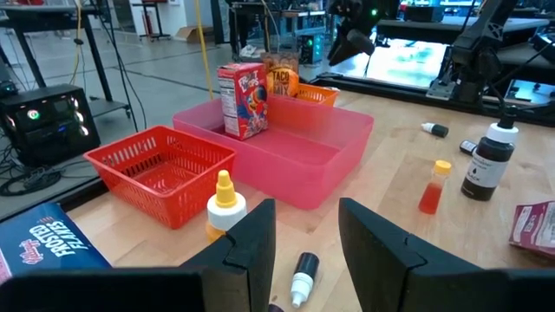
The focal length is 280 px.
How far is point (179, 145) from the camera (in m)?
0.393
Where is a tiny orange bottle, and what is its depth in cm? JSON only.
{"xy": [428, 204], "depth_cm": 32.9}
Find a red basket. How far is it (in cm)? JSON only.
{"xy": [157, 167], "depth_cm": 40.5}
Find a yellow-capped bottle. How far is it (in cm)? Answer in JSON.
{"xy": [226, 204], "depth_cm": 18.9}
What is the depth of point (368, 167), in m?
0.422
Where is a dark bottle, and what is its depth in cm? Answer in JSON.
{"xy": [494, 150], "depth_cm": 32.1}
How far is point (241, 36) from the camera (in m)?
4.778
